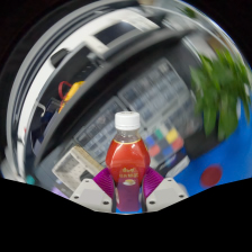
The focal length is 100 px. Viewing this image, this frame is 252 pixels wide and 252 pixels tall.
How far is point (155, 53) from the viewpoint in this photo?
0.444 m

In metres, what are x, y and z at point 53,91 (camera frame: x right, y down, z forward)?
(-0.409, -0.189, 0.408)

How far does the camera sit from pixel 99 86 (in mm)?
307

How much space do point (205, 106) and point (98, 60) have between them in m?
0.381

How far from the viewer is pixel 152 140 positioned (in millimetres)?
370

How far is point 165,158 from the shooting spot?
366mm

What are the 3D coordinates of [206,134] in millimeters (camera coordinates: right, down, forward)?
(266, 30, 243)

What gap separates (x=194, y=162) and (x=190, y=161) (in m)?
0.019

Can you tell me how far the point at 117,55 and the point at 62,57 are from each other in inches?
13.71

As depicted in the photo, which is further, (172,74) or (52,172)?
(52,172)

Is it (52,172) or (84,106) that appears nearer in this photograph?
(84,106)

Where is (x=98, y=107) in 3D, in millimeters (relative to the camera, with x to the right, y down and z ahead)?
(-160, -102, 535)

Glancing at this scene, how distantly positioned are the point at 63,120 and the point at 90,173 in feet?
0.802

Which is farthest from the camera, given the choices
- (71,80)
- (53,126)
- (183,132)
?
(71,80)

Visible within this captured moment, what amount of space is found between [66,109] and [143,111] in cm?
28.2

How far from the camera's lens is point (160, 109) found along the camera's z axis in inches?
15.33

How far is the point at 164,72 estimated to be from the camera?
0.351 m

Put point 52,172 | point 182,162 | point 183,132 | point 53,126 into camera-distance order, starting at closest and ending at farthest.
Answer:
point 53,126 < point 182,162 < point 183,132 < point 52,172

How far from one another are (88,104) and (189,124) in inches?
19.77

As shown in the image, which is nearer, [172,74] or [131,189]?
[131,189]

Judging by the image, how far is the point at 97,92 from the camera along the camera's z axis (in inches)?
14.86

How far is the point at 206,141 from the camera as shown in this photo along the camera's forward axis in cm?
25.0

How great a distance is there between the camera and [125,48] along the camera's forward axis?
206 mm
